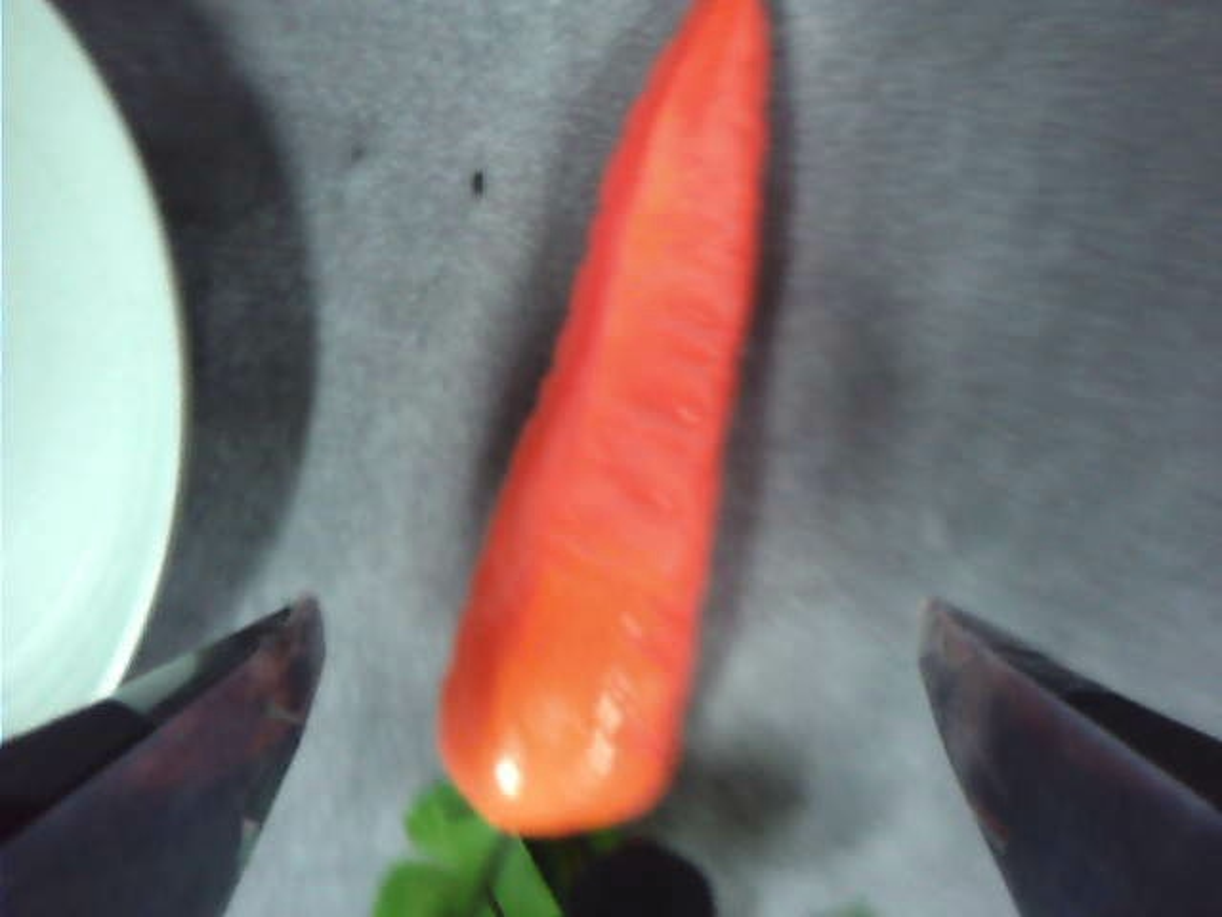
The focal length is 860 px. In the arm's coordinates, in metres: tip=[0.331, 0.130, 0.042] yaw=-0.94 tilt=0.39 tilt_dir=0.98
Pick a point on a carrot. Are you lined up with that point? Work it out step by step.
Carrot: pixel (566, 688)
Going straight down, the gripper lands at: (625, 622)
Offset right in the picture ~ -0.008 m
Offset up in the picture ~ -0.009 m
Picture right, in the arm's axes = (cos(yaw), sin(yaw)) = (cos(-0.94), sin(-0.94)) = (0.590, -0.808)
Picture up, in the arm's axes = (-sin(yaw), cos(yaw)) = (0.808, 0.590)
Move = offset right * picture right + offset up * picture up = -0.008 * (0.590, -0.808) + (-0.009) * (0.808, 0.590) = (-0.012, 0.001) m
Goal = tip + move = (0.331, 0.130) + (-0.012, 0.001) = (0.319, 0.131) m
Length of the move = sqrt((-0.012)**2 + 0.001**2) = 0.012 m
Lined up (within 0.02 m)? 0.012 < 0.02, so yes
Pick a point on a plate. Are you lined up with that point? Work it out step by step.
Plate: pixel (90, 333)
Going straight down, the gripper lands at: (625, 622)
Offset right in the picture ~ -0.109 m
Offset up in the picture ~ 0.047 m
Picture right, in the arm's axes = (cos(yaw), sin(yaw)) = (cos(-0.94), sin(-0.94)) = (0.590, -0.808)
Picture up, in the arm's axes = (-sin(yaw), cos(yaw)) = (0.808, 0.590)
Move = offset right * picture right + offset up * picture up = -0.109 * (0.590, -0.808) + 0.047 * (0.808, 0.590) = (-0.026, 0.116) m
Goal = tip + move = (0.331, 0.130) + (-0.026, 0.116) = (0.305, 0.246) m
Length of the move = sqrt((-0.026)**2 + 0.116**2) = 0.119 m
Lined up (within 0.02 m)? 0.119 >= 0.02, so no
